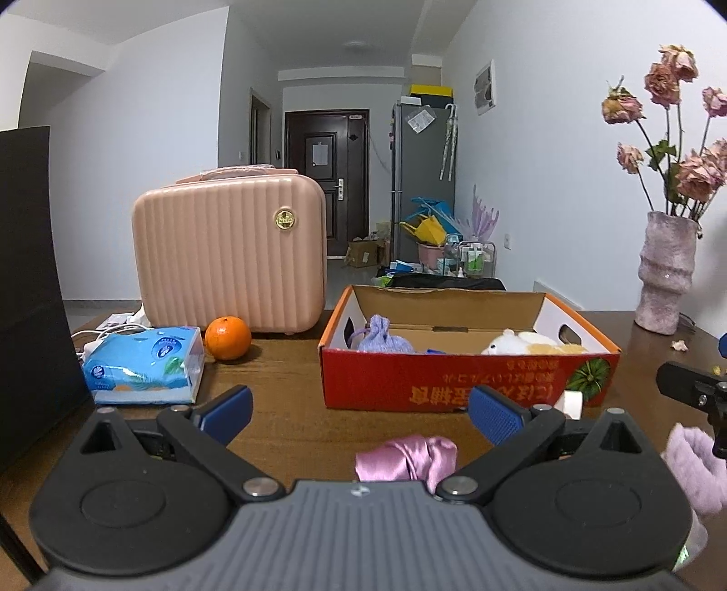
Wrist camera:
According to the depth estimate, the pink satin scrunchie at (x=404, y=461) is 18.8 cm from the camera.
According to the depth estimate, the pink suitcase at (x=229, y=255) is 44.8 cm from the camera.
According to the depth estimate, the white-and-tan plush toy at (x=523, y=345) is 35.6 cm from the camera.
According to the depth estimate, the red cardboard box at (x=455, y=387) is 31.3 cm from the camera.
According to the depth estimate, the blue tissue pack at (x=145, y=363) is 30.7 cm from the camera.
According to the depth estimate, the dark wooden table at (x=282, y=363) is 42.5 cm from the camera.
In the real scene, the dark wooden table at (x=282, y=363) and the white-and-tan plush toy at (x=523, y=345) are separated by 29.6 cm, point to point.
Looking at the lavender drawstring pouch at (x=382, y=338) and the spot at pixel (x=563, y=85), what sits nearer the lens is the lavender drawstring pouch at (x=382, y=338).
